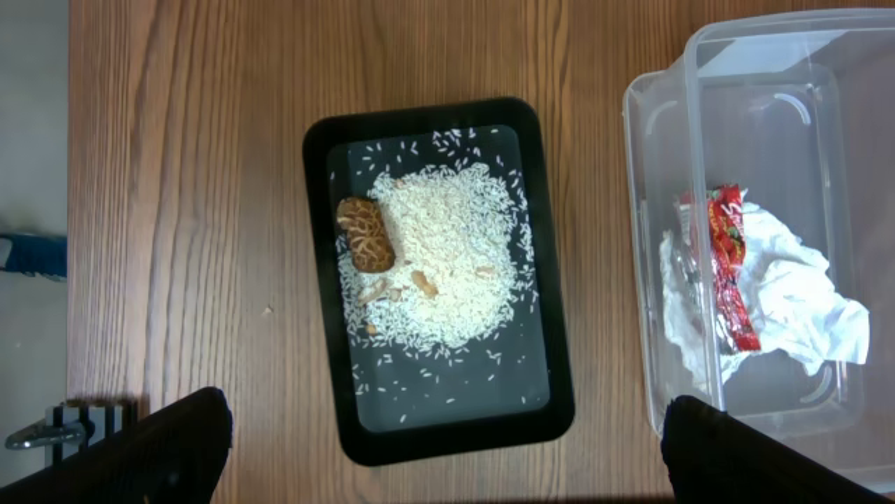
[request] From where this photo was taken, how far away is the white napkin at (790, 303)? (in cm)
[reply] 38.1 centimetres
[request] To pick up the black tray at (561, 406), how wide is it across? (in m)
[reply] 0.204 metres
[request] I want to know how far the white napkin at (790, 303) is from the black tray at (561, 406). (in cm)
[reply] 21.3 centimetres
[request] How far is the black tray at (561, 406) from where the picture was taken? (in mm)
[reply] 394 millimetres
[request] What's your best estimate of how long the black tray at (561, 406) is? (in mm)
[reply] 294 millimetres
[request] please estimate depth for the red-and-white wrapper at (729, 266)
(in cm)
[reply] 36.5 centimetres
